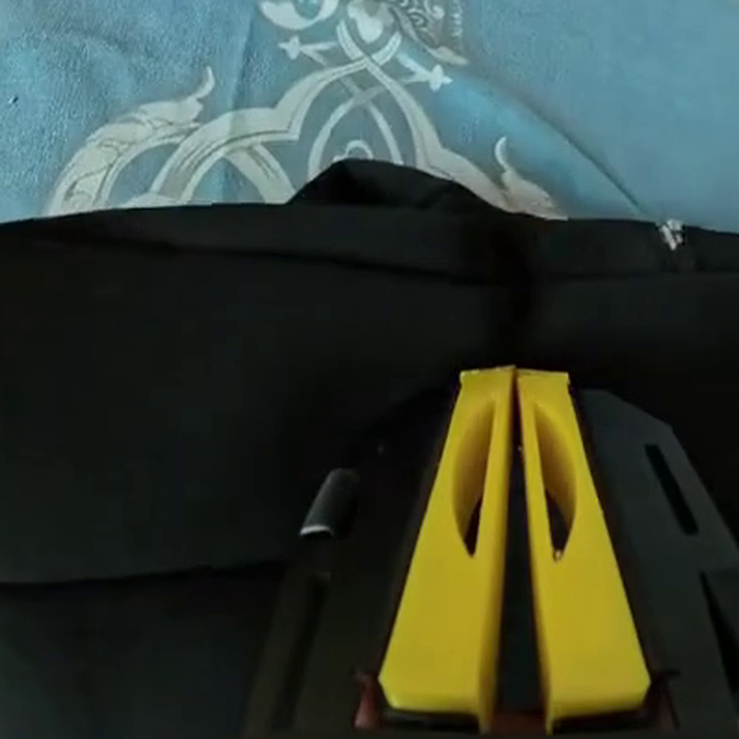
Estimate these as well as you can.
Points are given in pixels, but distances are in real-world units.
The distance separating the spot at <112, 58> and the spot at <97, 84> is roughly 1.4 centimeters.
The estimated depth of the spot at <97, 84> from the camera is 19.3 centimeters.
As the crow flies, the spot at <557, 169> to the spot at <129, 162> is 19.4 centimeters.
